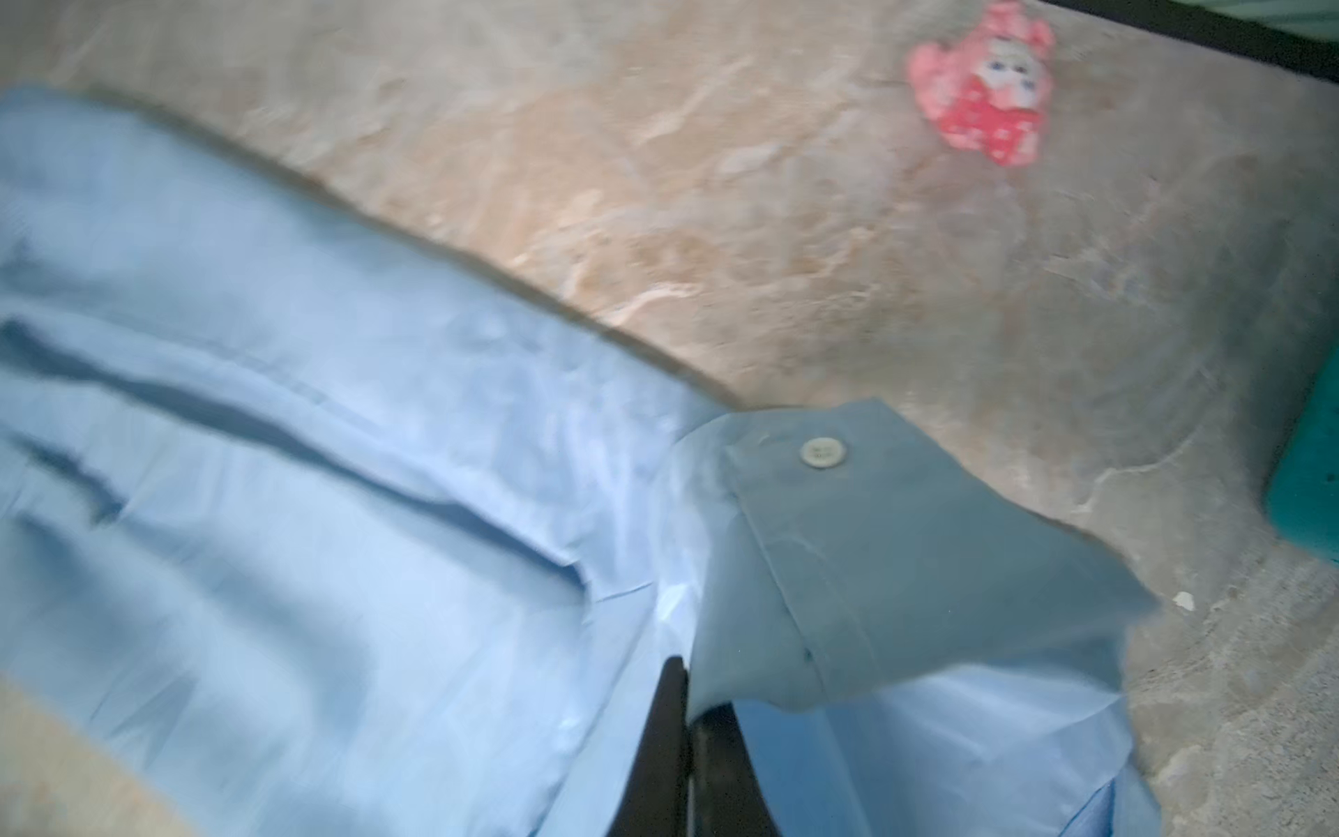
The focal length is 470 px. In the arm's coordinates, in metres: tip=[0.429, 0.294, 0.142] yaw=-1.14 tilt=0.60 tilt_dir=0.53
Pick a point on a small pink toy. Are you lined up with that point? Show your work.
Small pink toy: pixel (985, 109)
Going straight down, the gripper lands at: (699, 562)
Error right in the image ~ 0.126 m
Error up in the image ~ 0.185 m
Image right, in the arm's axes = (cos(yaw), sin(yaw)) = (cos(-1.14), sin(-1.14)) = (0.418, -0.909)
Image up, in the arm's axes = (-sin(yaw), cos(yaw)) = (0.909, 0.418)
Move = error right * image right + error up * image up = 0.126 * (0.418, -0.909) + 0.185 * (0.909, 0.418) = (0.221, -0.037) m
Goal = tip + move = (0.429, 0.294) + (0.221, -0.037) = (0.650, 0.257) m
Distance to move = sqrt(0.221**2 + (-0.037)**2) = 0.224 m
Lined up (within 0.02 m)? 0.224 >= 0.02, so no
